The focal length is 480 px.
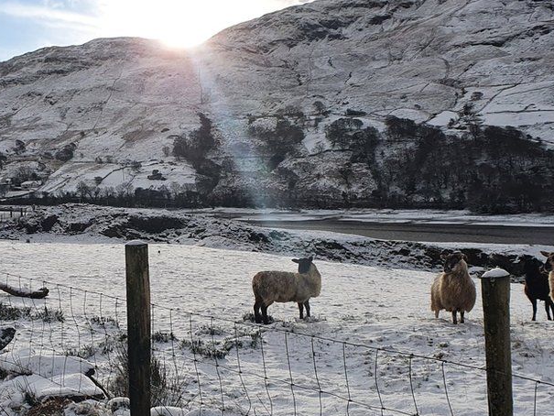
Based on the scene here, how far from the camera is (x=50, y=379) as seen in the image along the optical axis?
175 inches

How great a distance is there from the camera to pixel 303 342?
30.8 ft

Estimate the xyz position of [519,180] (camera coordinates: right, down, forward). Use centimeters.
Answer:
(3730, -422, 7705)

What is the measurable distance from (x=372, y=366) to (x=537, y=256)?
28505 millimetres

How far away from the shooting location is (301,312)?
39.6 ft

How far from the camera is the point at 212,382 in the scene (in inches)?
257

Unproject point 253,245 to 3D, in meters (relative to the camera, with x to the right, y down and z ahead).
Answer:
(-1.82, 2.78, 35.25)

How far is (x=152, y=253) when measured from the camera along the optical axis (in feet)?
85.4

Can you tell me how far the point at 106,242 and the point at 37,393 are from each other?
31380 mm

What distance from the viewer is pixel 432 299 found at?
12.5 m

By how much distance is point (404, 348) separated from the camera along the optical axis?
29.2ft

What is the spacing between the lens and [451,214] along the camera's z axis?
6490 cm

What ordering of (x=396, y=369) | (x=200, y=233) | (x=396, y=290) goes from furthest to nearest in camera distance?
(x=200, y=233) > (x=396, y=290) > (x=396, y=369)

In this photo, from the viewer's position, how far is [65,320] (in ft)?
31.8

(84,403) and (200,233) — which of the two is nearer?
(84,403)

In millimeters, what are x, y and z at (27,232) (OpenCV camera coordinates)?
(-19719, 1927, 36173)

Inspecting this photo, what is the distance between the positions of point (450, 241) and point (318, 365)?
35.8m

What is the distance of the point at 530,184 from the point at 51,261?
71784 mm

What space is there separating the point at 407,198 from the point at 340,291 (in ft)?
210

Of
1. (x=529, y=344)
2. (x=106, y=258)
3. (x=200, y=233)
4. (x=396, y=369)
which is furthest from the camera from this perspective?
(x=200, y=233)

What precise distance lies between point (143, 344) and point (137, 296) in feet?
1.35

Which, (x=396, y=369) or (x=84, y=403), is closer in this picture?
(x=84, y=403)

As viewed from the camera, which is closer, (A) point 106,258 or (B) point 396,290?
(B) point 396,290
